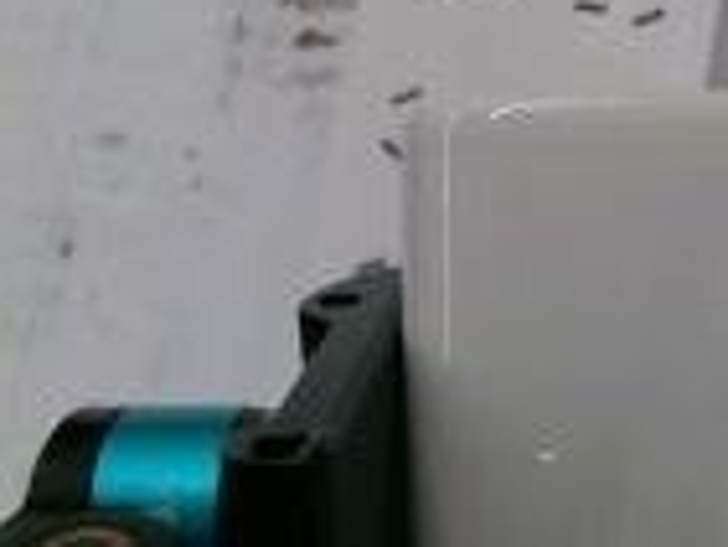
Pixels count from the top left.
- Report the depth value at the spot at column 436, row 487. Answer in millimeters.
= 92
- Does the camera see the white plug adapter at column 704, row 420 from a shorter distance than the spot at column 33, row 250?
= Yes.
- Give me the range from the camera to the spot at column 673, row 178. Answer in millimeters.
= 86
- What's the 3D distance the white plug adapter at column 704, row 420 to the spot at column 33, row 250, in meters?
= 0.265
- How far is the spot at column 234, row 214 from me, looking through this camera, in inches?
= 12.2
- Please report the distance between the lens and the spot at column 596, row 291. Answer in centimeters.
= 8.7
